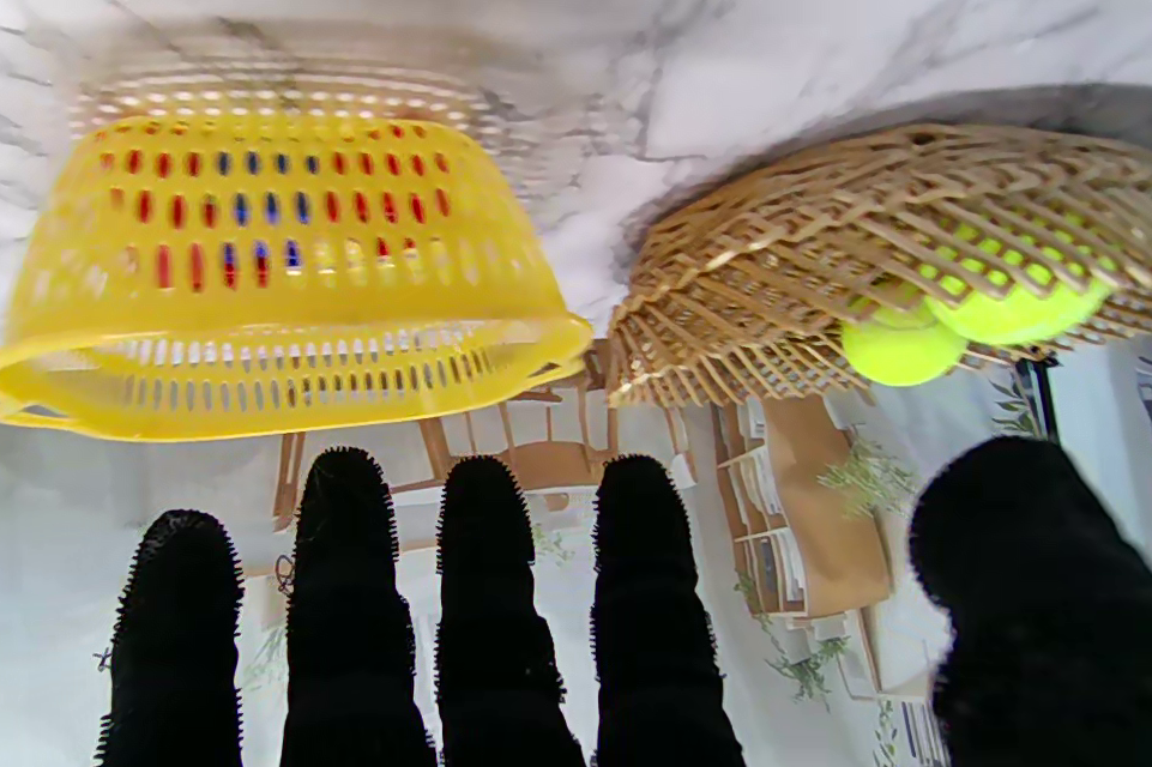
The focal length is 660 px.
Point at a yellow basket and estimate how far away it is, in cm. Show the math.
Pixel: (289, 277)
Edges: (18, 282), (550, 271)
Size in the image = √((550 − 18)² + (282 − 271)²) = 532 px
Real size ≈ 12.5 cm
Distance from the camera = focal length × real size / size in the image = 660 × 12.5 / 532 = 15.5 cm
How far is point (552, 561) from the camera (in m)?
0.755
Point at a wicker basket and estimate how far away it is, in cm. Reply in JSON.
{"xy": [779, 259], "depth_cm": 23.5}
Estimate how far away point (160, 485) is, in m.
0.619
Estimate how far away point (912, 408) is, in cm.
114.9
